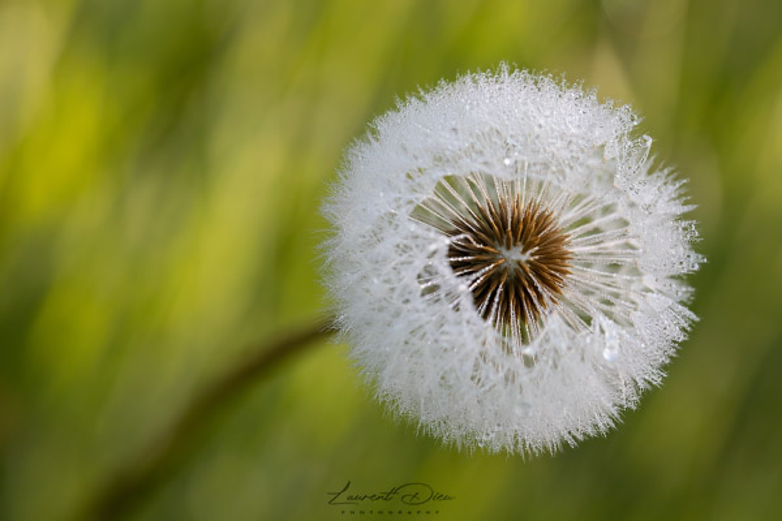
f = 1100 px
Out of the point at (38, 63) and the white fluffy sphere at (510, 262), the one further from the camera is the point at (38, 63).
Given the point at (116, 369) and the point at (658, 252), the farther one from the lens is the point at (116, 369).
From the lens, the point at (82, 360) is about 19.2 cm away.
